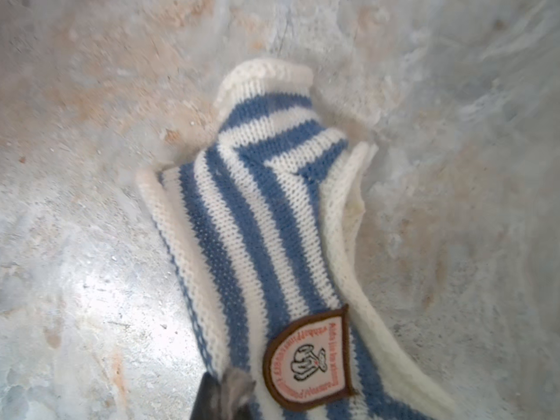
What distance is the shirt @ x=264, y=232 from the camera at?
Close to 12.9cm.
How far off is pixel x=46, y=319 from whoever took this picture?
14.0cm or so.
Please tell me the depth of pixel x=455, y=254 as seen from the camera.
Approximately 15.6cm.
